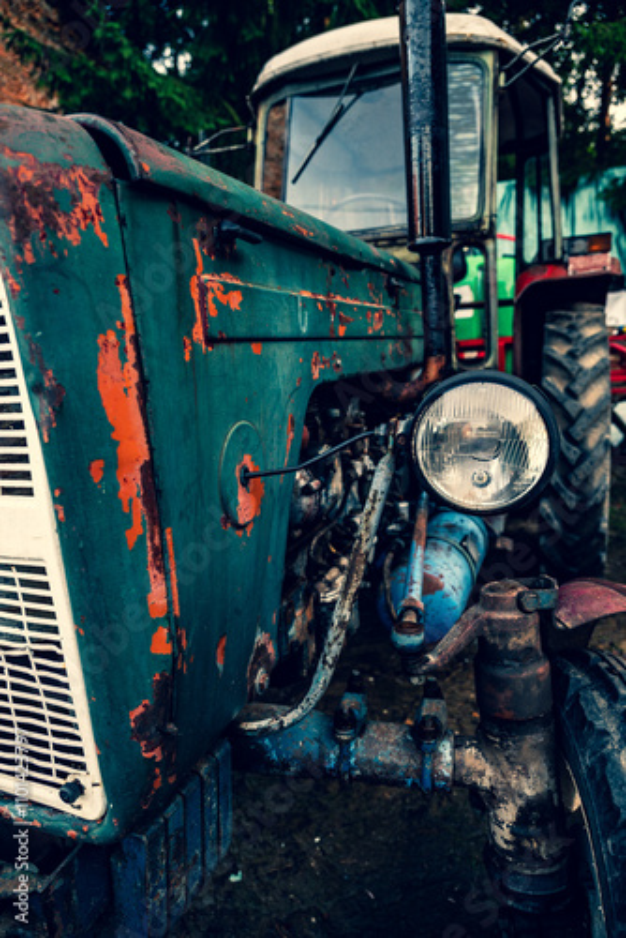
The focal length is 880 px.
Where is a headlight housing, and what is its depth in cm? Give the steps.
Location: (484, 441)
Endpoints: (411, 443), (557, 439)
Apparent span = sqrt((557 - 411)^2 + (443 - 439)^2) = 146 px
Physical span ≈ 17.1 cm
Depth = focal length * physical span / apparent span = 880 * 17.1 / 146 = 103.1 cm
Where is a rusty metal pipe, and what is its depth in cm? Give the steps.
Location: (516, 749)
Endpoints: (505, 580), (531, 910)
Apparent span = sqrt((531 - 505)^2 + (910 - 580)^2) = 331 px
Physical span ≈ 37.9 cm
Depth = focal length * physical span / apparent span = 880 * 37.9 / 331 = 100.8 cm
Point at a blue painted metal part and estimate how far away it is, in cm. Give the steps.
Location: (443, 573)
Endpoints: (396, 642), (471, 516)
Apparent span = sqrt((471 - 396)^2 + (642 - 516)^2) = 147 px
Physical span ≈ 22.6 cm
Depth = focal length * physical span / apparent span = 880 * 22.6 / 147 = 135.3 cm
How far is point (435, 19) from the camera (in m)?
1.07
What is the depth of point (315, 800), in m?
1.34
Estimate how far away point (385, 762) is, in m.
1.00
